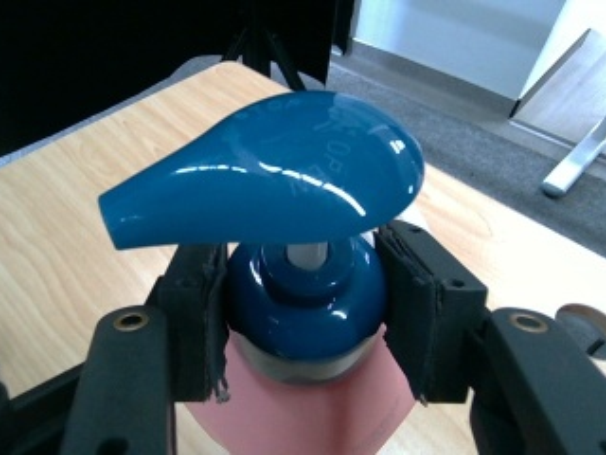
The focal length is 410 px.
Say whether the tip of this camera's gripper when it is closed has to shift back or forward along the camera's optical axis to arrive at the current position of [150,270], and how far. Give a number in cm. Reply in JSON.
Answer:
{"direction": "forward", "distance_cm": 25.5}

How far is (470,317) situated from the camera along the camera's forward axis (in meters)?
0.07

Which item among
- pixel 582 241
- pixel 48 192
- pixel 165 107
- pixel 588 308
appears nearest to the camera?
pixel 588 308

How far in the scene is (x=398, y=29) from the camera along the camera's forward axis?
175.4cm

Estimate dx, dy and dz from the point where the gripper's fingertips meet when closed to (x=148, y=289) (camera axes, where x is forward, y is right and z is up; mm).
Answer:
(242, -136, -48)

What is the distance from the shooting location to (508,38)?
59.17 inches

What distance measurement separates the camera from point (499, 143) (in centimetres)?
154.0

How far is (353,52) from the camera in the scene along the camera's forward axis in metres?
1.94

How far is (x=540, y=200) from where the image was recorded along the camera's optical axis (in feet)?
4.47

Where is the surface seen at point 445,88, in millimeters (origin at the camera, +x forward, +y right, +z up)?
(1724, 575, 566)

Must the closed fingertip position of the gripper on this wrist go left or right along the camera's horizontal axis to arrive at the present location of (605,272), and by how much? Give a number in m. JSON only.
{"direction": "right", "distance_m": 0.271}

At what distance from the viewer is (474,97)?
5.469 ft

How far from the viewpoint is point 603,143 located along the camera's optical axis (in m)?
1.47

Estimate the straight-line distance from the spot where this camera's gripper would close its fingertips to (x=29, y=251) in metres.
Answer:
0.37

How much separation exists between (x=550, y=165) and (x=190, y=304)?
1.65 meters

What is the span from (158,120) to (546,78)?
1771 mm

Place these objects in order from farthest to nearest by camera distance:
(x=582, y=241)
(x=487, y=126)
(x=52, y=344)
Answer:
(x=487, y=126) > (x=582, y=241) > (x=52, y=344)

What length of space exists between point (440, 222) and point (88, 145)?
16.25 inches

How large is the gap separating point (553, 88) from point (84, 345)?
6.514 feet

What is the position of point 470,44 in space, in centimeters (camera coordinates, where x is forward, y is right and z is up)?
(159.6, 62.3, 68.6)

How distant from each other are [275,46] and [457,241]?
1228 millimetres

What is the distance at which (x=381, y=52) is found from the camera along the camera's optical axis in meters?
1.84

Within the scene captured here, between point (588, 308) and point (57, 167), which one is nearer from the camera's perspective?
point (588, 308)

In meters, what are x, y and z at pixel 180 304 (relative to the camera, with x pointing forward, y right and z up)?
(0.068, -0.021, -0.013)

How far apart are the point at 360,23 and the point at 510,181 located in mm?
976

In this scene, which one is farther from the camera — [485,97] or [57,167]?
[485,97]

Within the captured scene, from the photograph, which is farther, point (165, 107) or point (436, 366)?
point (165, 107)
